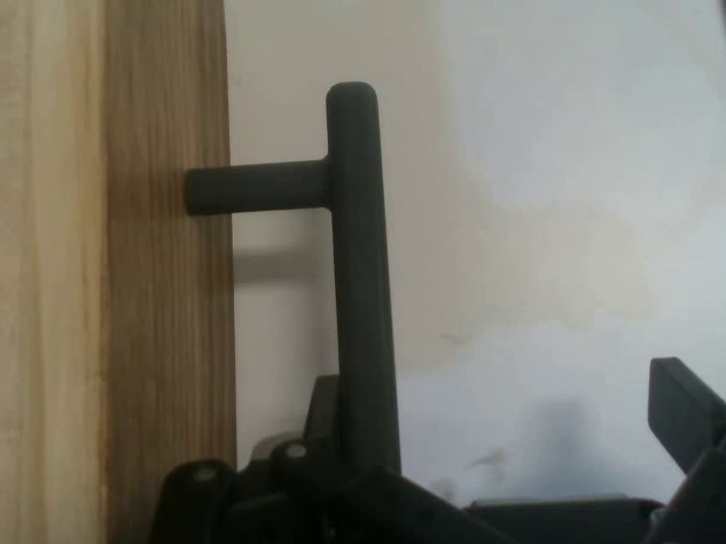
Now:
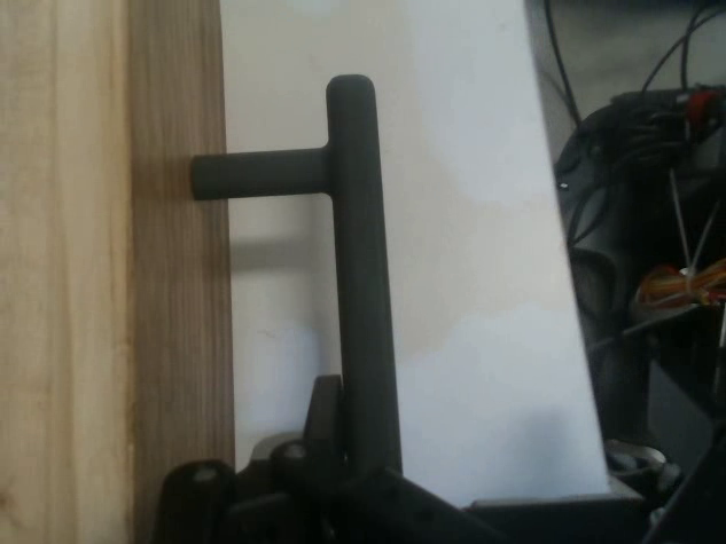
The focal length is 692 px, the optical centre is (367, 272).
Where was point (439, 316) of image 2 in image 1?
[637, 317]
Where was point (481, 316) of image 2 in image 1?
[683, 317]
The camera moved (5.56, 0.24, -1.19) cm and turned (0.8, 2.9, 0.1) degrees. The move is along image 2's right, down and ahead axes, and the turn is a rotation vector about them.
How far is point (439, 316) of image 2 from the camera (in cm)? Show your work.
In image 1: (637, 317)
Lens distortion: small
Corrected for the turn = (637, 317) rotated by (-0.8, -2.9, -0.1) degrees = (598, 325)
Parallax in x = 598 - 439 = 159 px
Pixels from centre = 598 - 367 = 231 px
Depth = (focal length * move right - pixels from centre * move ahead) / parallax = (692 * 5.56 - 231 * (-1.19)) / 159 = (3847.52 - (-274.89)) / 159 = 4122.41 / 159 = 25.9 cm
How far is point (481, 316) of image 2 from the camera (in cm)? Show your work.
In image 1: (683, 317)
Lens distortion: small
Corrected for the turn = (683, 317) rotated by (-0.8, -2.9, -0.1) degrees = (642, 325)
Parallax in x = 642 - 481 = 161 px
Pixels from centre = 642 - 367 = 275 px
Depth = (focal length * move right - pixels from centre * move ahead) / parallax = (692 * 5.56 - 275 * (-1.19)) / 161 = (3847.52 - (-327.25)) / 161 = 4174.77 / 161 = 25.9 cm
